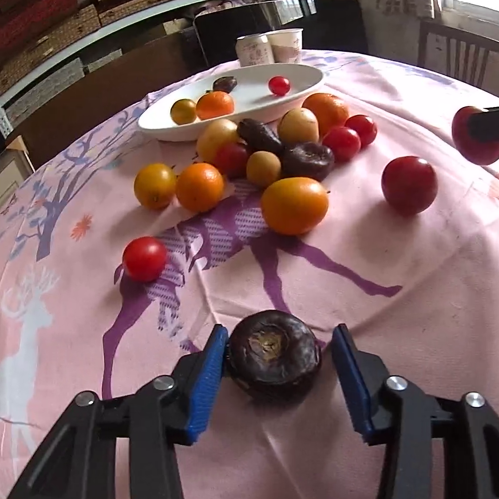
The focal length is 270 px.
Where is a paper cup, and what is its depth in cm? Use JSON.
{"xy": [287, 43], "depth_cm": 38.3}
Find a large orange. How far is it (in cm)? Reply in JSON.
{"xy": [153, 187], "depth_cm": 18.8}
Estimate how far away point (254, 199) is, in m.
0.198
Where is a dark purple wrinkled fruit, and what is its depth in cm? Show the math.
Location: (274, 353)
Edge pixels: (229, 347), (320, 362)
Apparent span = √((320 − 229)² + (362 − 347)²) = 92 px
Physical span ≈ 3.8 cm
Depth = focal length × physical span / apparent span = 270 × 3.8 / 92 = 11.2 cm
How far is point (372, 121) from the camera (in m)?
0.211
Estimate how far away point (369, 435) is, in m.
0.062
